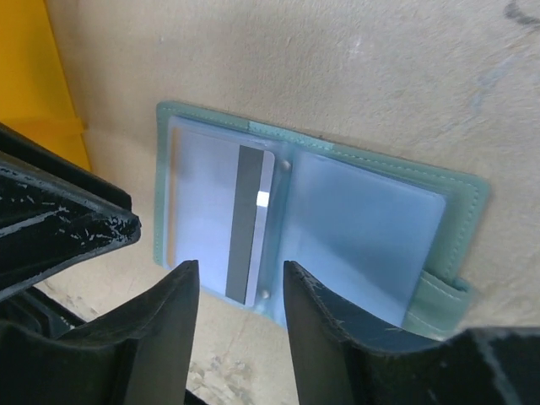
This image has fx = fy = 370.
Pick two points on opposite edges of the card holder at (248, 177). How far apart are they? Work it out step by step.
Physical span: about 16.3 cm
Opposite edges: (156, 195), (457, 269)
Span in the image = sqrt((457 - 156)^2 + (269 - 195)^2) = 310 px
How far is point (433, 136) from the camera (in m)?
0.136
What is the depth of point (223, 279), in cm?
20.2
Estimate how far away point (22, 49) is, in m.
0.217
